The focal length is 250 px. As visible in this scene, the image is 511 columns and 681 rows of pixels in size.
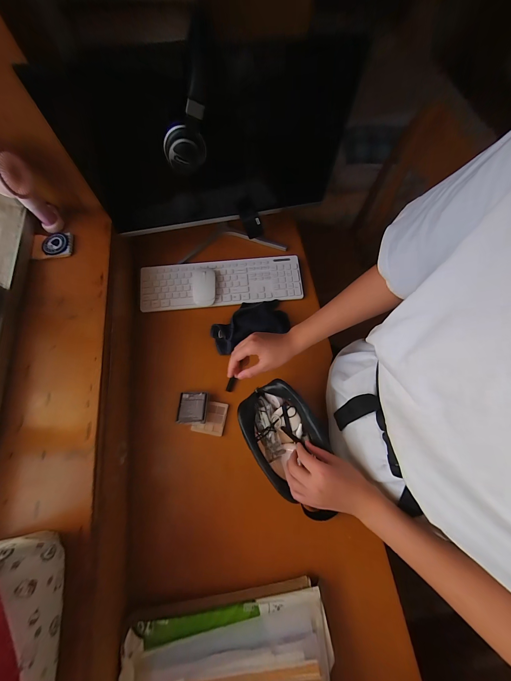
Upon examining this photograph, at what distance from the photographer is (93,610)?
0.383m

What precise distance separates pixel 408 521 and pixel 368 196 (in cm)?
122.5

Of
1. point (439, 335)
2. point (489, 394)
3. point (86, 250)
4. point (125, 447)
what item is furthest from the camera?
point (86, 250)

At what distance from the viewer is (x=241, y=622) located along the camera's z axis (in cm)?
41.4

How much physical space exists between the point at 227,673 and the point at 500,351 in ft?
1.933

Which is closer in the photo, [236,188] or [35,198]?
[35,198]

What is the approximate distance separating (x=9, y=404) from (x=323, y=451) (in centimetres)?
57.8

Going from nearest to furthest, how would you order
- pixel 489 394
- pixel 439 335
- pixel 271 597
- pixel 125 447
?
1. pixel 489 394
2. pixel 439 335
3. pixel 271 597
4. pixel 125 447

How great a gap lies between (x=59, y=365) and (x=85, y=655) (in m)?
0.447

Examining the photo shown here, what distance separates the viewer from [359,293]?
1.395 feet

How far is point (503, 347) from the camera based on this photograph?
194mm

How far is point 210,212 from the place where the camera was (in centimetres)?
86.9

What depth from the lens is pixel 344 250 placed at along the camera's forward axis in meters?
1.223

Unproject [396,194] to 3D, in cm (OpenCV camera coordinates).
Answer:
(69.2, -71.4, 122.6)

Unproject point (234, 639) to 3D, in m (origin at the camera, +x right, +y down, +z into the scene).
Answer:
(-0.034, 0.484, 0.406)

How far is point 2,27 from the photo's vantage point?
1.155 ft

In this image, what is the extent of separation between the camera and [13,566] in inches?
11.41

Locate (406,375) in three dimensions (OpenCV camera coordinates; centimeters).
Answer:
(17.3, 4.0, 28.7)

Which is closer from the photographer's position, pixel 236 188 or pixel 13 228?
pixel 13 228

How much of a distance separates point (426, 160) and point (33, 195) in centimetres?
154.6

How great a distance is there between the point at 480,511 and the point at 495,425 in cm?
7.7

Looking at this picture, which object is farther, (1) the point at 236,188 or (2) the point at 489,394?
(1) the point at 236,188

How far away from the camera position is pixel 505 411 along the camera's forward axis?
0.193 metres
